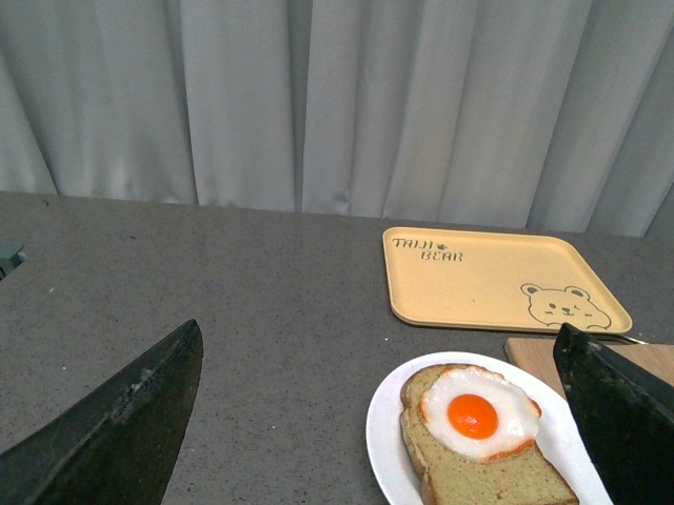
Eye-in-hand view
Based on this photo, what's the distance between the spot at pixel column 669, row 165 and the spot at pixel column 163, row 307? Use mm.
800 mm
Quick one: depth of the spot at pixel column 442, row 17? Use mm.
556 mm
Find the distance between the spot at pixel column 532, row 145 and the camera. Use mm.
662 mm
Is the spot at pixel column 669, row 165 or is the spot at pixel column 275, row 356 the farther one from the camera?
the spot at pixel column 669, row 165
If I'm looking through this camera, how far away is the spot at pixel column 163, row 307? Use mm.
516 mm
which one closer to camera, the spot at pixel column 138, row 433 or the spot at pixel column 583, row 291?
the spot at pixel column 138, row 433
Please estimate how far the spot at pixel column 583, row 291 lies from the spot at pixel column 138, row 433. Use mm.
648 mm
